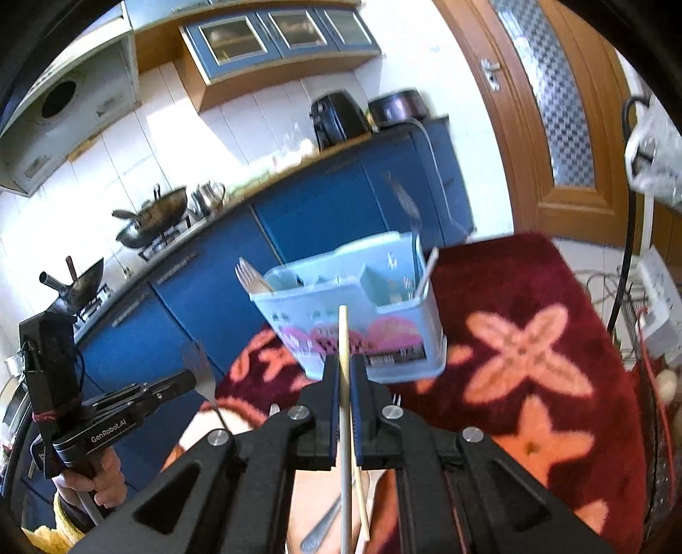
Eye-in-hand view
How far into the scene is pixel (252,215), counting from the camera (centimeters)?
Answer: That's 73.9 centimeters.
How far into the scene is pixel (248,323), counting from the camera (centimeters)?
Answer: That's 80.4 centimeters.
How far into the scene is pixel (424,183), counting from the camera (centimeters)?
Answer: That's 116.3 centimeters.
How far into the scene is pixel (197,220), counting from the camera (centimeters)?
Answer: That's 102.8 centimeters.
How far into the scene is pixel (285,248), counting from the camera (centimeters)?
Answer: That's 82.8 centimeters.
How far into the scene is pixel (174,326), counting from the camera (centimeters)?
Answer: That's 65.9 centimeters.
